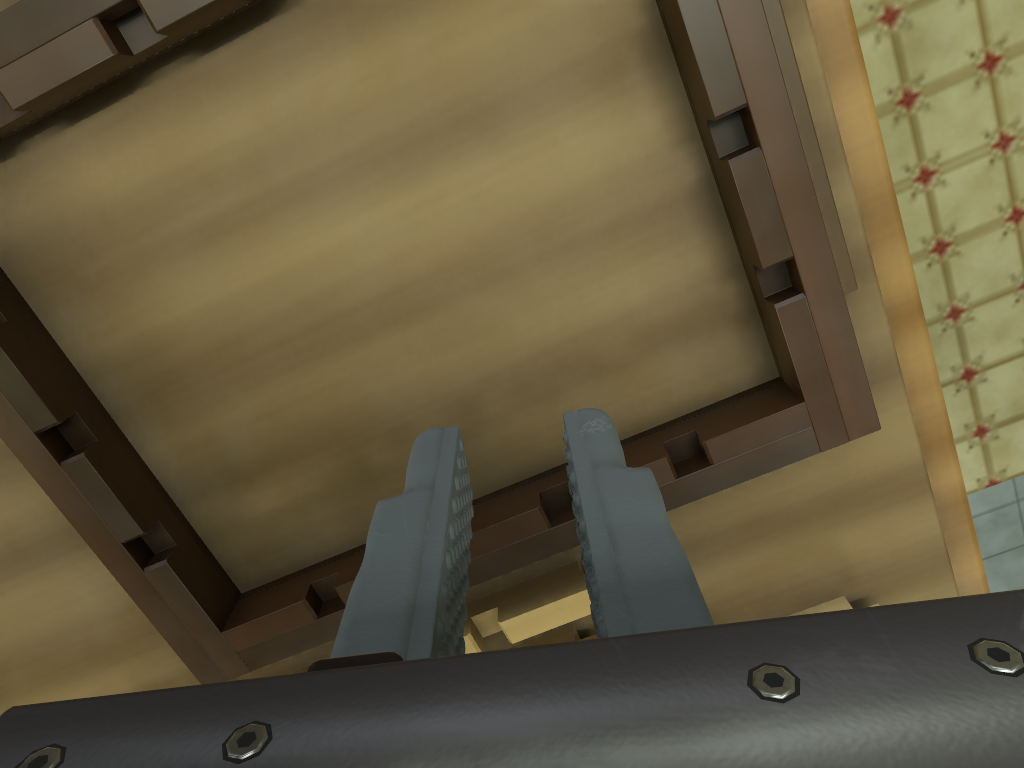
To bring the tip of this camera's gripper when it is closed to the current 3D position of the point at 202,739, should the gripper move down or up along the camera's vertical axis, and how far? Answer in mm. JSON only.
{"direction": "down", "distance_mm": 18}

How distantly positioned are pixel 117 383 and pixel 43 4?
0.13 metres

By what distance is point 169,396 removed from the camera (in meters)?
0.27

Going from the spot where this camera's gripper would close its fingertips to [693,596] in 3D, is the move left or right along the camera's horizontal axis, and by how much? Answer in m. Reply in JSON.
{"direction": "right", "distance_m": 0.024}

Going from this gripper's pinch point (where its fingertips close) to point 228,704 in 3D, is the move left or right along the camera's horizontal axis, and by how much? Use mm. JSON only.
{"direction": "left", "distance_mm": 30}

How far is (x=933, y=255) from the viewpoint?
107.1cm

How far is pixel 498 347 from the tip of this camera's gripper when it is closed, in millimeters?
102

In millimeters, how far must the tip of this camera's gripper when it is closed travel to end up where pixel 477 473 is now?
120

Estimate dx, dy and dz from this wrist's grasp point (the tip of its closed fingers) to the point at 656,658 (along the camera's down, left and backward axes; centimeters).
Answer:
(1.1, -1.3, 9.2)

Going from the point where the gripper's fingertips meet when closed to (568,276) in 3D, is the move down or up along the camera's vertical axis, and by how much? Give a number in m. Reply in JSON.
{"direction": "up", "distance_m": 0.055}

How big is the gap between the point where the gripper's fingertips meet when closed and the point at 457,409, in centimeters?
10.9

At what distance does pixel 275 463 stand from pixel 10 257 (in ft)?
0.38

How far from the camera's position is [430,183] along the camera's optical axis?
238mm

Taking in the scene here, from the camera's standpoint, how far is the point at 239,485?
0.28 metres

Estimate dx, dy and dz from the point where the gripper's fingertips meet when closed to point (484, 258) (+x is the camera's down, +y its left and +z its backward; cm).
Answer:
(-6.1, 1.1, -8.5)

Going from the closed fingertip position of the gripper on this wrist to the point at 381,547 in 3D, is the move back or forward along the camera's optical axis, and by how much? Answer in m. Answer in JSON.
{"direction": "back", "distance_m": 0.045}

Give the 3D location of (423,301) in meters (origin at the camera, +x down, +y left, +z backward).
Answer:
(-0.030, 0.032, -0.254)

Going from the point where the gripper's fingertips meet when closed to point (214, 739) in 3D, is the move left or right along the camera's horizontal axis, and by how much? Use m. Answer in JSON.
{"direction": "left", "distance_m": 0.030}

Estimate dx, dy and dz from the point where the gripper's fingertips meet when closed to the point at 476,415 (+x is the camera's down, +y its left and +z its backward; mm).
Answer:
(-5, 15, -108)

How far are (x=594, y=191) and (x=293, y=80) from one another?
104 mm
